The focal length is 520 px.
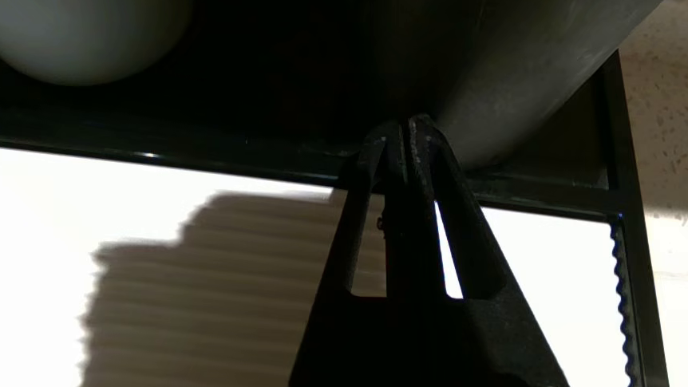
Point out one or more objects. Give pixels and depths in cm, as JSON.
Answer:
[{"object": "ribbed white top panel", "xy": [9, 252], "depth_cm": 12.9}]

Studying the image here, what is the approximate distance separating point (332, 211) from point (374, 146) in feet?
0.083

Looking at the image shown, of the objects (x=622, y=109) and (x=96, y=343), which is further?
(x=622, y=109)

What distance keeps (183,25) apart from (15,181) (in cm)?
6.2

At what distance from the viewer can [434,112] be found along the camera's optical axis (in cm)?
12.1

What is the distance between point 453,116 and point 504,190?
36 mm

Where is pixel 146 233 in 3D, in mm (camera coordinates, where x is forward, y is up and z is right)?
(133, -10, -50)

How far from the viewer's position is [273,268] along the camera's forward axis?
13.2 cm

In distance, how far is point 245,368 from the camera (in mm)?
123

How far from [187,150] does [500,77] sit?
0.275ft

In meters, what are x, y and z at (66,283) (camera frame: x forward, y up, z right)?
(0.128, -0.021, -0.066)

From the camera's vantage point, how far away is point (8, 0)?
120 mm

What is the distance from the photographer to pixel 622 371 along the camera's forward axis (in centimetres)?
13.0

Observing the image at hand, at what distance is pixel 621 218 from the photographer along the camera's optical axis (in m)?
0.145

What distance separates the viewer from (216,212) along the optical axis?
0.447ft

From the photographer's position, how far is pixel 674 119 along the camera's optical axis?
0.235 m

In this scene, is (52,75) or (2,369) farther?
(52,75)
